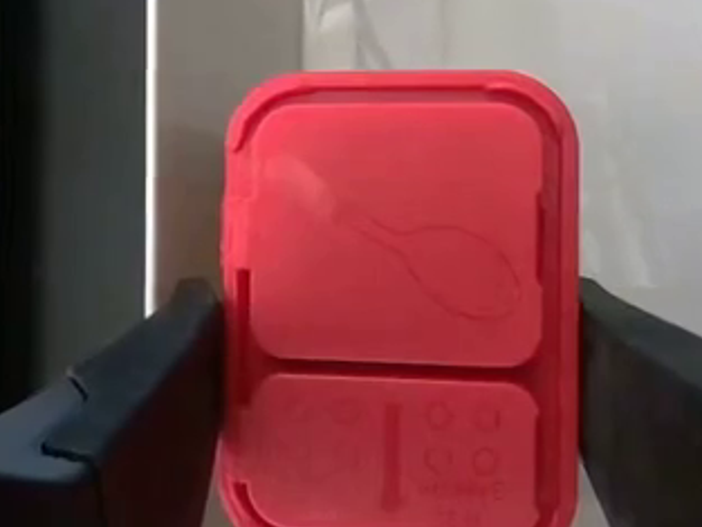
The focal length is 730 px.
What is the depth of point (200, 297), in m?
0.098
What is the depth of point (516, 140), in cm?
8.7
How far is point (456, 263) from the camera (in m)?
0.087
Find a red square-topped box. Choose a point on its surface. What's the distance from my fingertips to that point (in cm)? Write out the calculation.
Where the fingertips would meet: pixel (388, 320), depth ≈ 11.0 cm
Red square-topped box: pixel (400, 436), depth ≈ 8.7 cm
Forward = object depth − fingertip depth = 8.7 − 11.0 = -2.3 cm
Right of the fingertips ≈ -0.1 cm
Down from the fingertips ≈ 1.0 cm
Straight-line distance = √(forward² + right² + down²) = √((-2.3)² + (-0.1)² + 1.0²) = 2.5 cm
